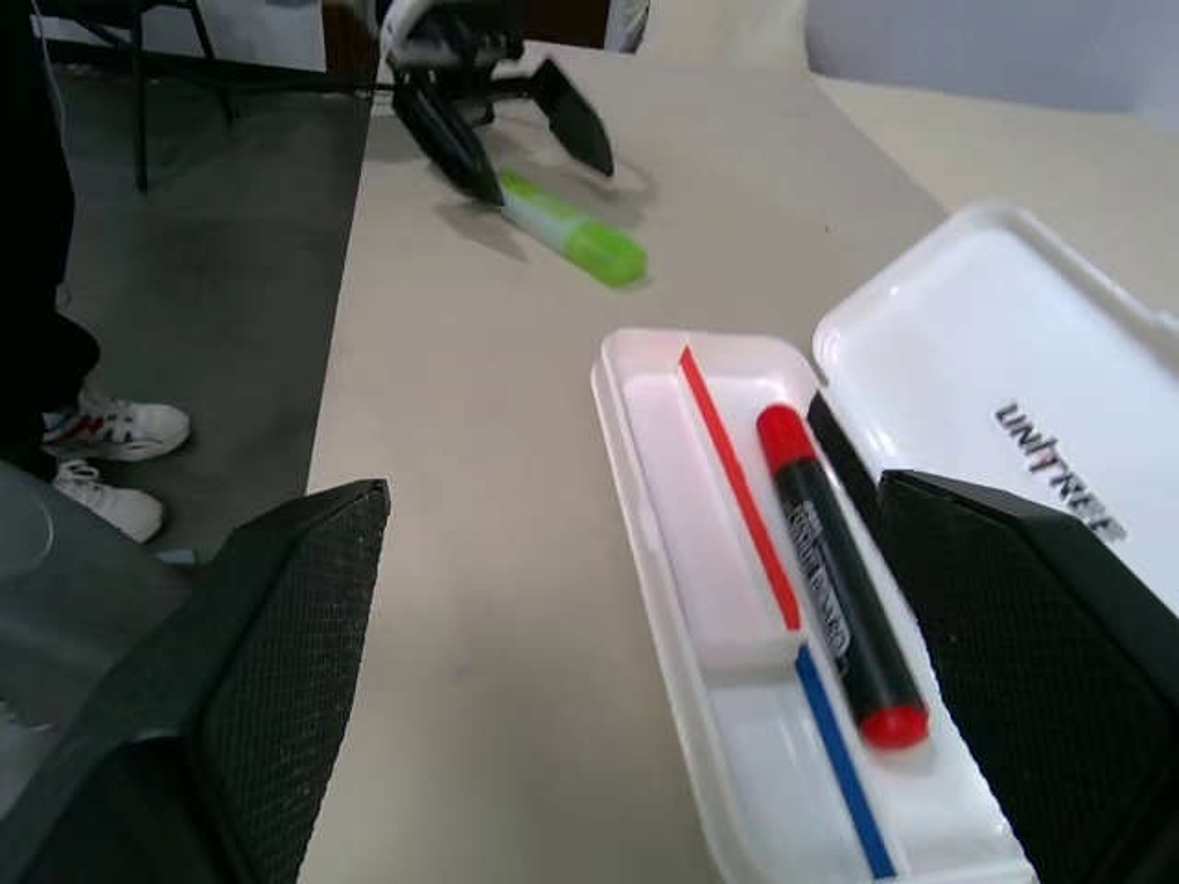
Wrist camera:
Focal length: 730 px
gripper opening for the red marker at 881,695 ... 18 millimetres
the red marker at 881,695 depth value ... 194 millimetres
